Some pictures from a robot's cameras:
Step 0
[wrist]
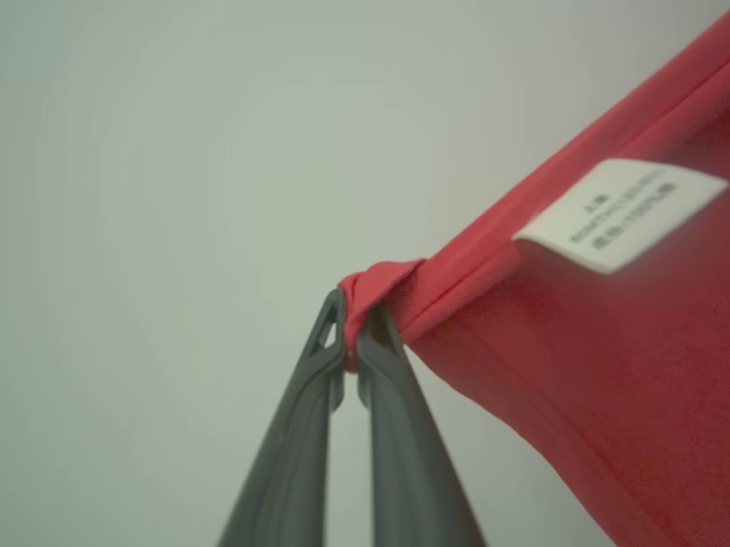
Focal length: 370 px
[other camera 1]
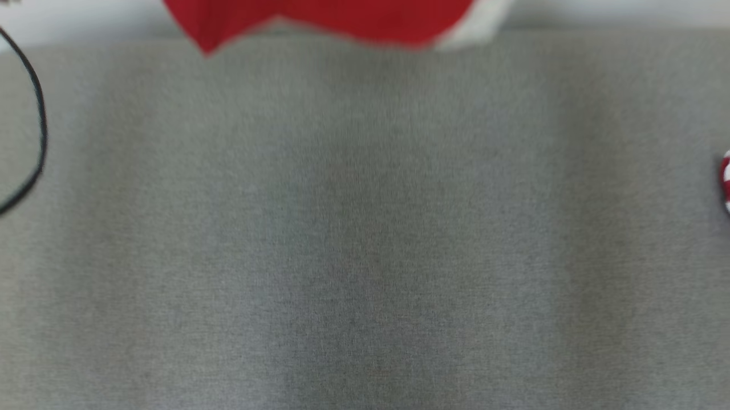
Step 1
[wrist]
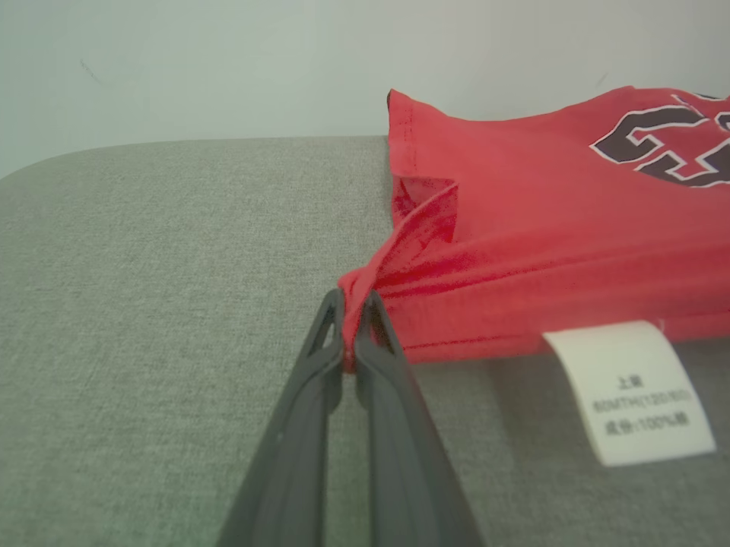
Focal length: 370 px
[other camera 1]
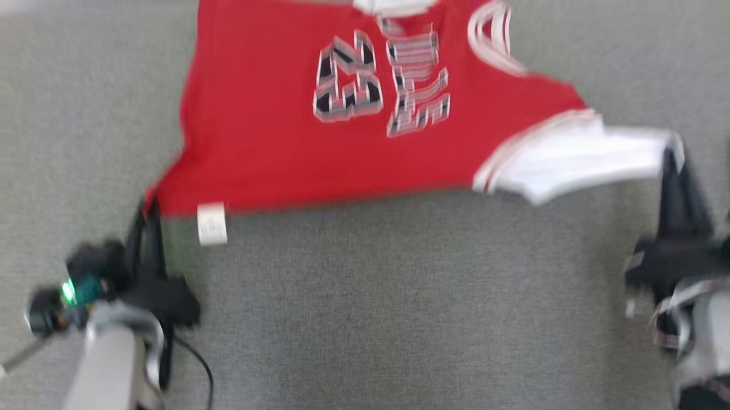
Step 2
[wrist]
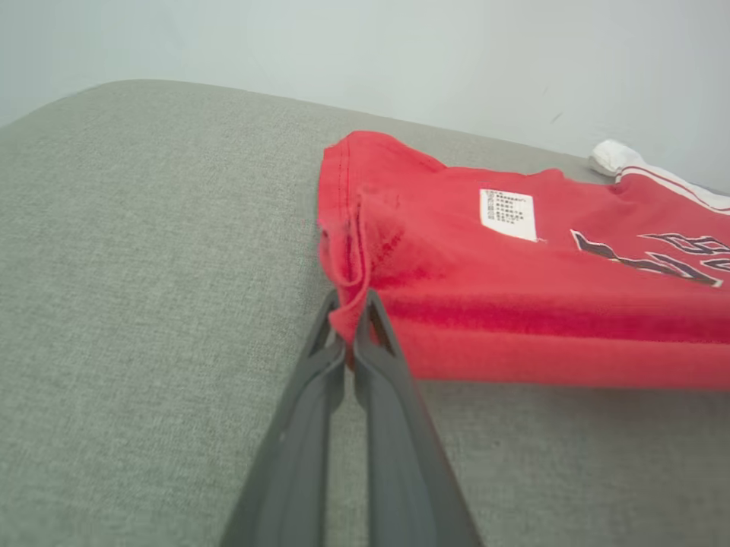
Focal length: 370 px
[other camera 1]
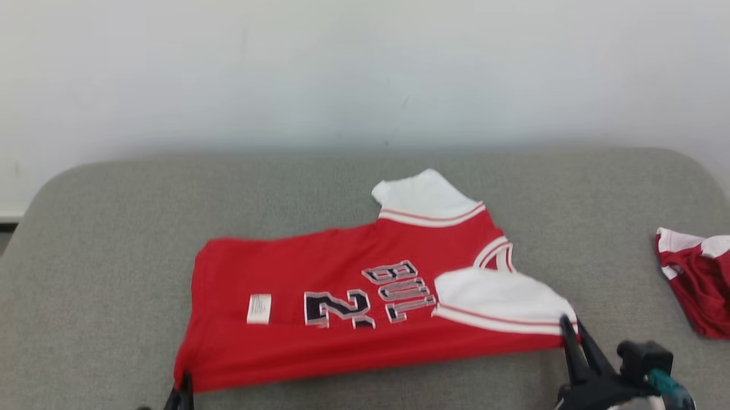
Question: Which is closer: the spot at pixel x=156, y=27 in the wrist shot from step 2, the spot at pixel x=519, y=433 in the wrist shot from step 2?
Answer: the spot at pixel x=519, y=433 in the wrist shot from step 2

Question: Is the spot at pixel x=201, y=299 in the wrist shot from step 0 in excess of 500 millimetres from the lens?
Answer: nope

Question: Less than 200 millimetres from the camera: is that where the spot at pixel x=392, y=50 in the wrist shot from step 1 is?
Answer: nope

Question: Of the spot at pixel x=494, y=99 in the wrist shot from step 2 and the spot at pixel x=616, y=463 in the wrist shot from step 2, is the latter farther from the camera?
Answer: nope

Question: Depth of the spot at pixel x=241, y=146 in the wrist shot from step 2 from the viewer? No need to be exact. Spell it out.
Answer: two hundred eighty-four millimetres

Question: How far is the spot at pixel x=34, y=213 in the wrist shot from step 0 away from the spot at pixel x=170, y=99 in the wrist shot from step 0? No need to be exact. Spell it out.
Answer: one hundred eighty-four millimetres

